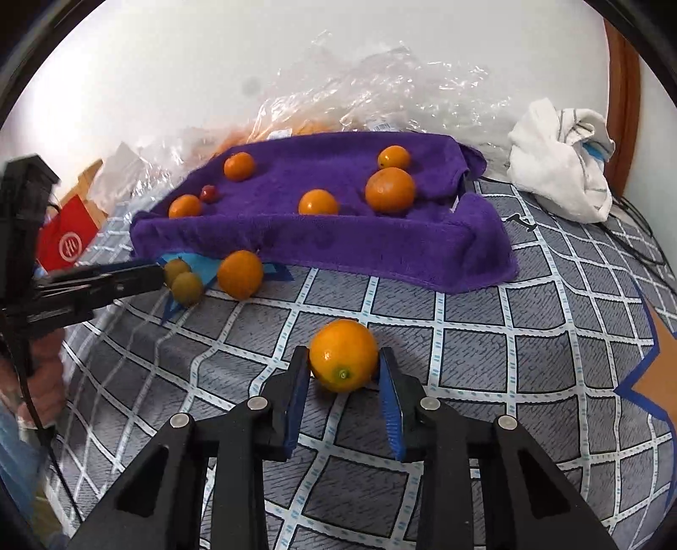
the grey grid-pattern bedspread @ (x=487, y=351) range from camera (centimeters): 12
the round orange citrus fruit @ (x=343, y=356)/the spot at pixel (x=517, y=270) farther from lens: spot at pixel (x=517, y=270)
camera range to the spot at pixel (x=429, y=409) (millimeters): 73
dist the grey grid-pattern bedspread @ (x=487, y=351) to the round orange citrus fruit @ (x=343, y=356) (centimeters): 8
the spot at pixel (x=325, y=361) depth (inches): 4
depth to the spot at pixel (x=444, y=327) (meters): 0.13
